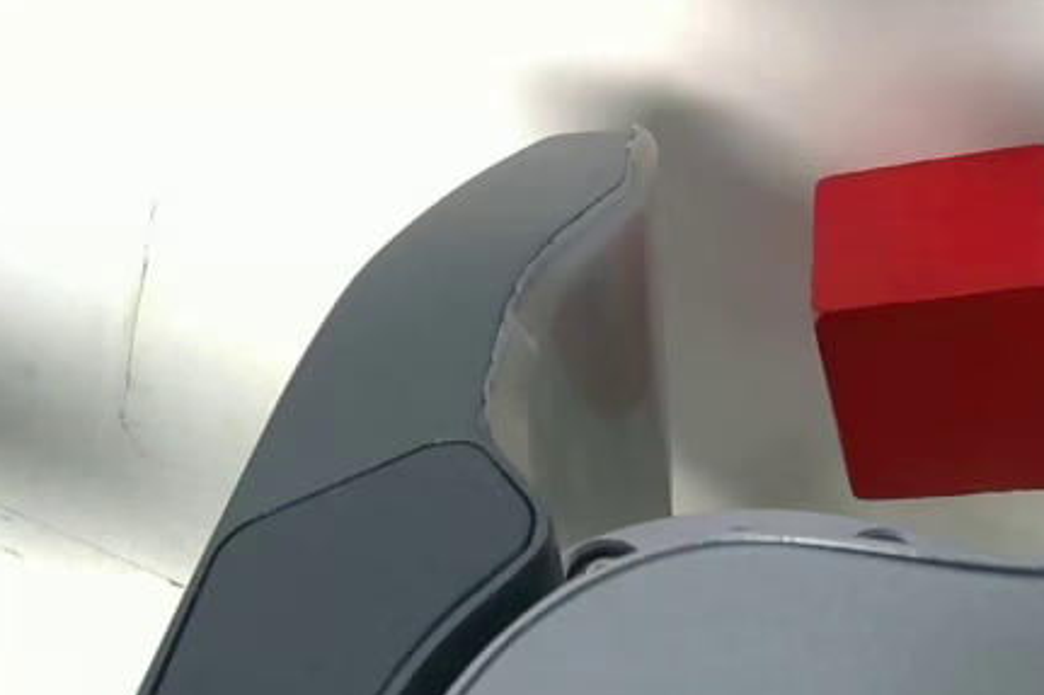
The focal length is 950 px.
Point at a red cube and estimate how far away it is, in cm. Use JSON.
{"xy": [962, 320], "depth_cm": 12.4}
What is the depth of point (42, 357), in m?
0.23
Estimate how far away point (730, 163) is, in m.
0.17
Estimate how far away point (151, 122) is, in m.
0.18
